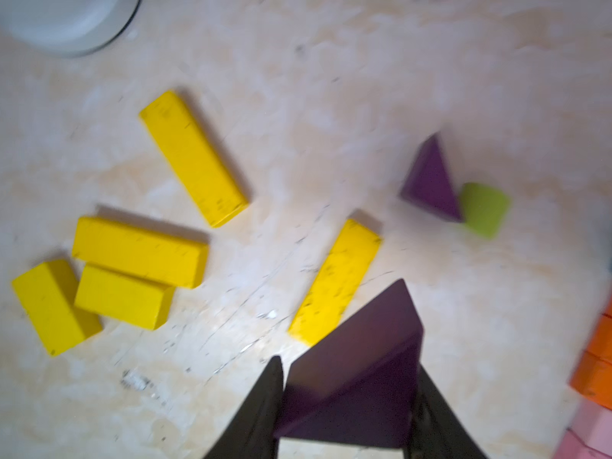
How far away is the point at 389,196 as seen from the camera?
190 mm

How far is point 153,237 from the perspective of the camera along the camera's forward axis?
193mm

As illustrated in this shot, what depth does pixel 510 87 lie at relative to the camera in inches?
7.02

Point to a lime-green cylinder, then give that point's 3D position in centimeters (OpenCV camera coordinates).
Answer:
(484, 209), at (12.9, -1.4, 17.4)

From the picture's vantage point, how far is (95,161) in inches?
8.27

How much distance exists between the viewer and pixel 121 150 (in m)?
0.208

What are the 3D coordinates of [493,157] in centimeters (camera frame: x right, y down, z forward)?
(14.3, -5.1, 18.1)

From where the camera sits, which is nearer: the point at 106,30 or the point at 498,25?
the point at 498,25

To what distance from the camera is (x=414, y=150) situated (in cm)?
18.7

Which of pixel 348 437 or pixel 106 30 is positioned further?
pixel 106 30

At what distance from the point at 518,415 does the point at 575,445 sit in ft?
0.133

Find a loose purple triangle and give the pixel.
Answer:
[434, 186]

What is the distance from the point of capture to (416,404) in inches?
2.81

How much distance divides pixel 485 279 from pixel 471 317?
2.9cm

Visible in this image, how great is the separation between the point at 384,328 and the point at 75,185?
0.806 feet

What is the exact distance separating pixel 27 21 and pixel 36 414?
265 millimetres

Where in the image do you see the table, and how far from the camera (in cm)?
[360,100], 18.9 cm

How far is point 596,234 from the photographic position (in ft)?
0.576

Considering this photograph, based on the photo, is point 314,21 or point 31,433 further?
point 31,433

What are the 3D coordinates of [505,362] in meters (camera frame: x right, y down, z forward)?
(0.155, 0.096, 0.186)
